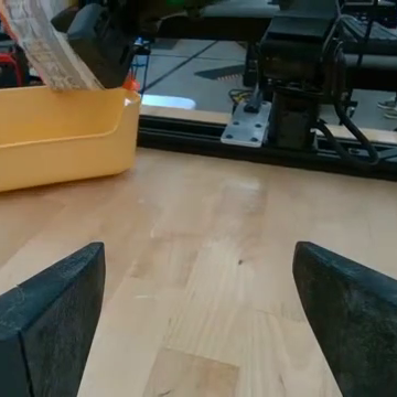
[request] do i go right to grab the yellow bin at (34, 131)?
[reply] No
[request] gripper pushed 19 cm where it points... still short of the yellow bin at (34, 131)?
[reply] Yes
